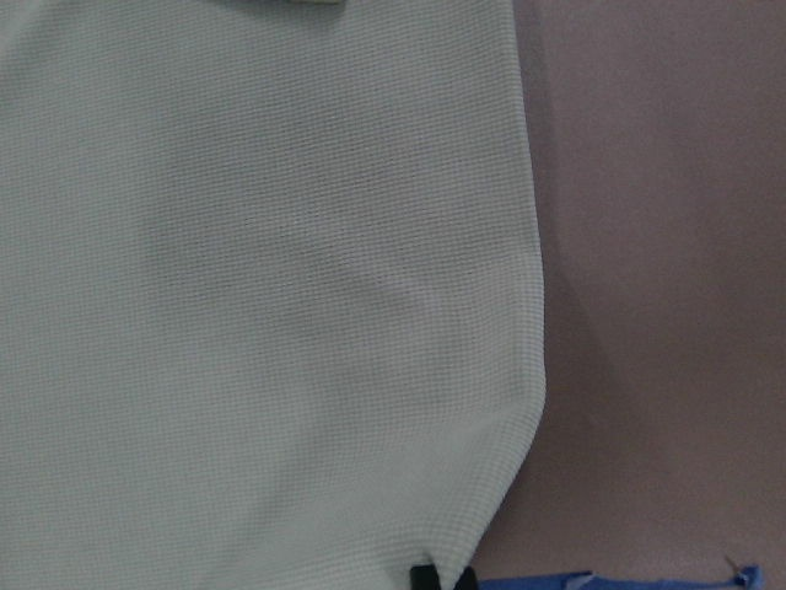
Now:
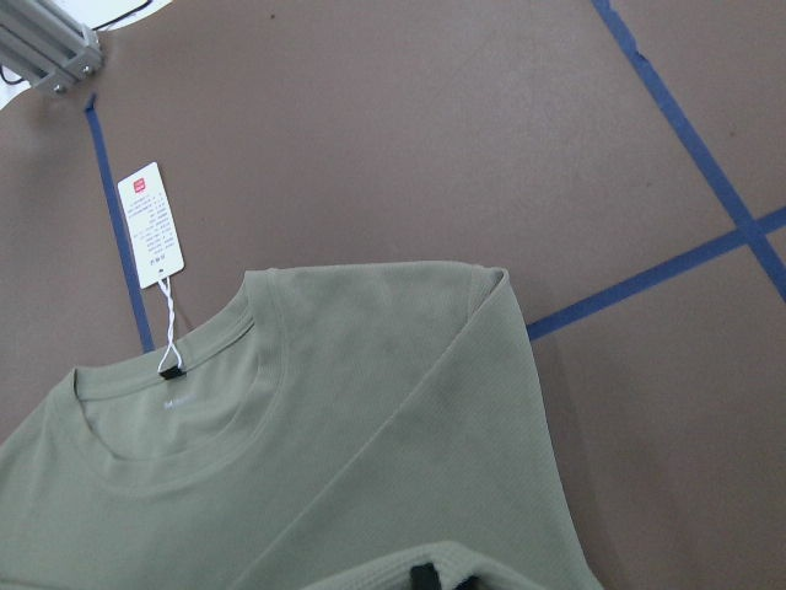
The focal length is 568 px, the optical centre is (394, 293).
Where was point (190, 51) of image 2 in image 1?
out of view
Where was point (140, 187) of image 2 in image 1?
out of view
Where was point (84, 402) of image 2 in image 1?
out of view
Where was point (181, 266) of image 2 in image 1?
out of view
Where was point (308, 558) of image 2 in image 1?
out of view
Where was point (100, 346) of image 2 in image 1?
out of view
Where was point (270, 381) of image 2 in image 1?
out of view
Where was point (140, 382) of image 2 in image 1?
out of view
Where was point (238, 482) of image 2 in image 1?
out of view
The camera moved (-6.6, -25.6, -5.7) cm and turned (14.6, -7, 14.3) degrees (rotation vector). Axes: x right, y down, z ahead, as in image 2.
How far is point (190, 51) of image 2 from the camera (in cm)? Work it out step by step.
Match in image 1: out of view, so can't triangulate
Depth by eye ≈ 48.6 cm
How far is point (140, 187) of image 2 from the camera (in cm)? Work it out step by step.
Match in image 1: out of view, so can't triangulate
Depth by eye ≈ 46.5 cm
